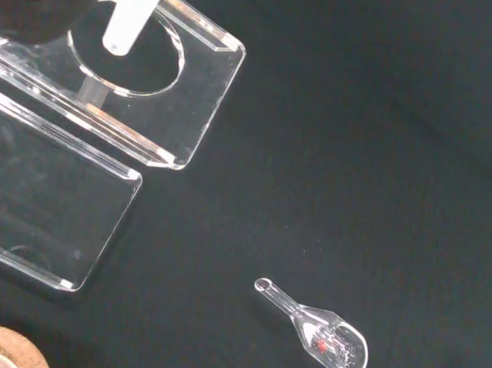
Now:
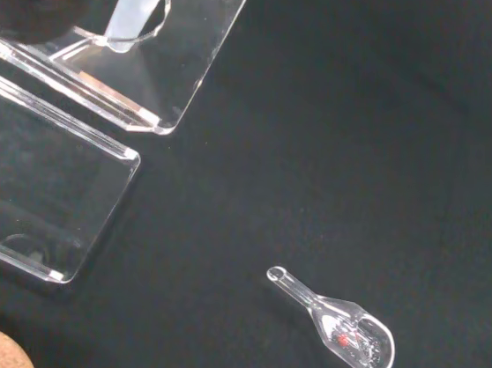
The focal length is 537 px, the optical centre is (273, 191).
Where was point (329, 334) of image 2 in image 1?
[309, 340]
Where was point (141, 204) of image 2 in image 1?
[142, 221]
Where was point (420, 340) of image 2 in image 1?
[391, 346]
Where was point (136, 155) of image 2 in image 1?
[138, 176]
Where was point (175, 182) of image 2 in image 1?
[172, 201]
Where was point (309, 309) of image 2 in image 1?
[292, 317]
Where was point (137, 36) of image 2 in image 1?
[155, 89]
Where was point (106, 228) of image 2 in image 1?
[110, 242]
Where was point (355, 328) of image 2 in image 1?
[333, 335]
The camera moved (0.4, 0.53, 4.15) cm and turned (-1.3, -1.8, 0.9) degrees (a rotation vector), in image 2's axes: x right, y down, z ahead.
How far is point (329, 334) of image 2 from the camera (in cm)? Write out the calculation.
Match in image 1: (309, 340)
Lens distortion: small
Corrected for the turn = (309, 340) rotated by (1.3, 1.8, -0.9) degrees = (328, 327)
Disparity in y = 327 - 334 = -7 px, too small to triangulate
Estimated depth ~ 37.5 cm
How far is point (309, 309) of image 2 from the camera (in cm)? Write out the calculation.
Match in image 1: (292, 317)
Lens distortion: small
Corrected for the turn = (292, 317) rotated by (1.3, 1.8, -0.9) degrees = (311, 304)
Disparity in y = 304 - 309 = -5 px, too small to triangulate
Estimated depth ~ 37.8 cm
